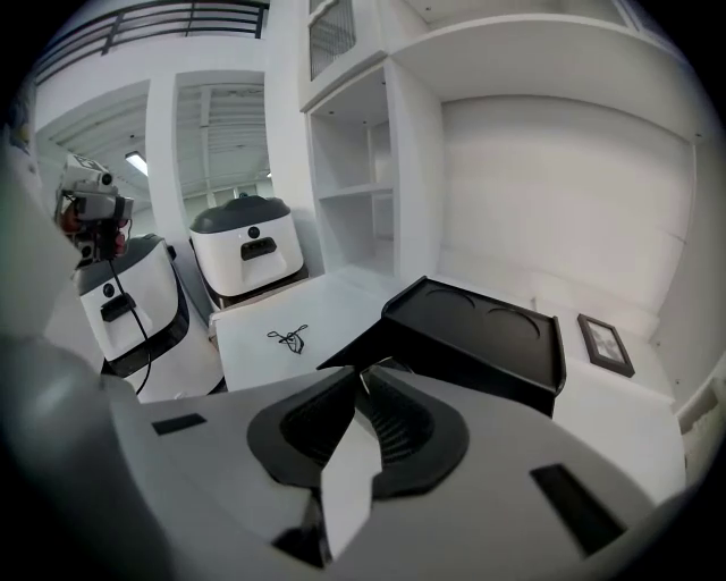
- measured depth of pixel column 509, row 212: 0.325 metres.
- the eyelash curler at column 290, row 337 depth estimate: 0.308 metres.
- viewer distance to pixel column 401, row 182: 0.271 metres.
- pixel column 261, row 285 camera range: 0.751 metres.
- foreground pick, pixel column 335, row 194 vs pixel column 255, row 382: Pixel column 255, row 382.
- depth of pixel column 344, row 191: 0.373 metres.
